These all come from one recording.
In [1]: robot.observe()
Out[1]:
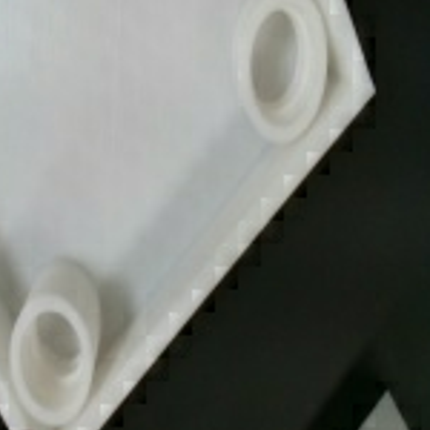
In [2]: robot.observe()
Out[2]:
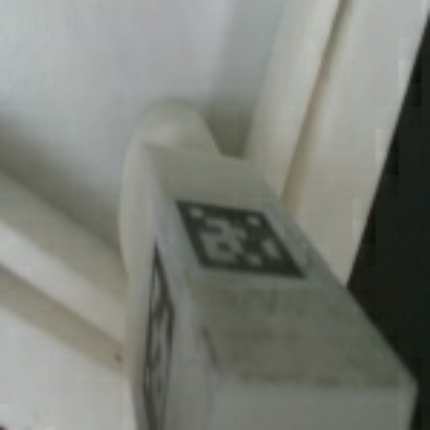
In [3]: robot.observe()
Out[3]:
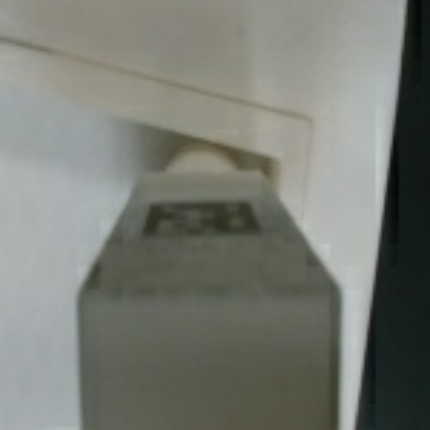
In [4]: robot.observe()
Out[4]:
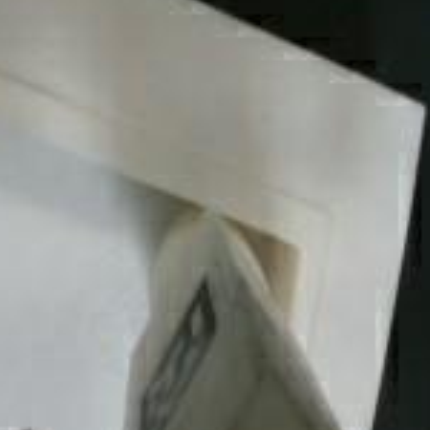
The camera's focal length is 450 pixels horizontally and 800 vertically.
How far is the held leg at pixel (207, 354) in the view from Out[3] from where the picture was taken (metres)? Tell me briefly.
0.054 metres.
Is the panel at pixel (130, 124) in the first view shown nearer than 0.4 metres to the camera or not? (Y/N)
Y
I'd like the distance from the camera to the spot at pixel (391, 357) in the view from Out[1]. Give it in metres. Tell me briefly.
0.226 metres from the camera.
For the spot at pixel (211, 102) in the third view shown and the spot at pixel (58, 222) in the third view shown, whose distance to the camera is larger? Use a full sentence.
That's the spot at pixel (58, 222) in the third view shown.
